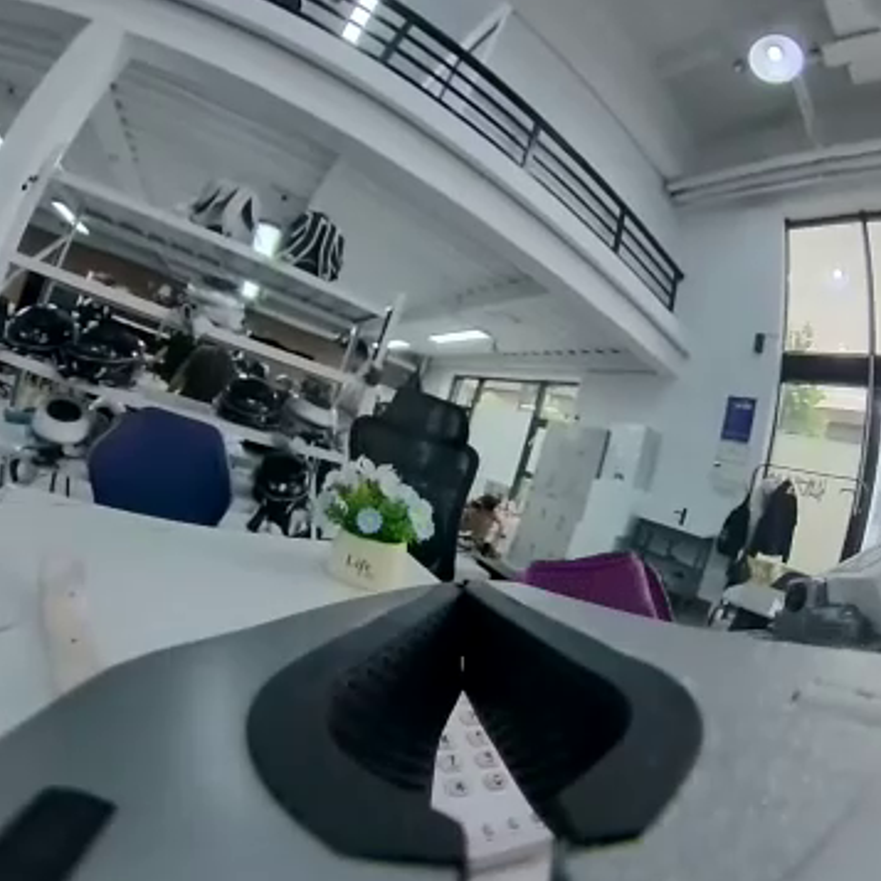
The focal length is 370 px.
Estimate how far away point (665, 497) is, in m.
3.441
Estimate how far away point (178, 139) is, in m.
2.292
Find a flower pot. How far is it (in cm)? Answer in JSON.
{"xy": [363, 563], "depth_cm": 52.7}
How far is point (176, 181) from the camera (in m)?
2.951
